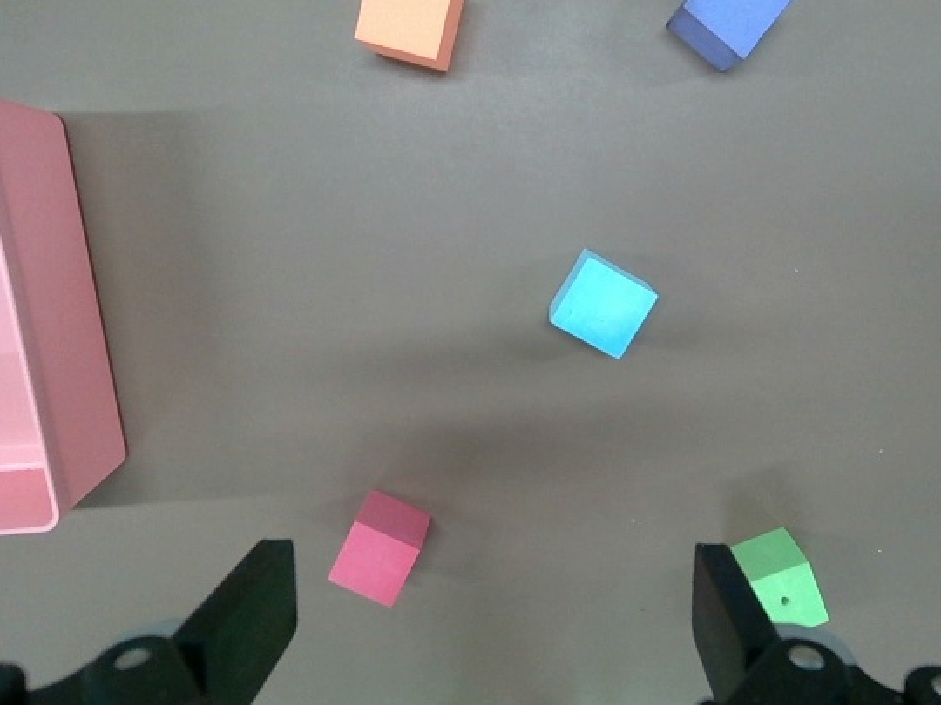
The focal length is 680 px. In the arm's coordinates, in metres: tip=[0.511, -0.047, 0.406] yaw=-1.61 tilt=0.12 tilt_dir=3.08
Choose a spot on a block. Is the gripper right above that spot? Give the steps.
Block: pixel (602, 303)
Spot straight below the gripper: (529, 277)
Gap right in the image ≈ 0.056 m
Gap up in the image ≈ -0.011 m
Image right, in the arm's axes = (cos(yaw), sin(yaw)) = (cos(-1.61), sin(-1.61)) = (-0.039, -0.999)
Image up, in the arm's axes = (-sin(yaw), cos(yaw)) = (0.999, -0.039)
Move = gap right · image right + gap up · image up = 0.056 · (-0.039, -0.999) + (-0.011) · (0.999, -0.039) = (-0.013, -0.056) m
New position = tip + move = (0.511, -0.047) + (-0.013, -0.056) = (0.498, -0.103) m
Length of the move = √((-0.013)² + (-0.056)²) = 0.057 m
Lined up (within 0.02 m)? 0.057 ≥ 0.02, so no
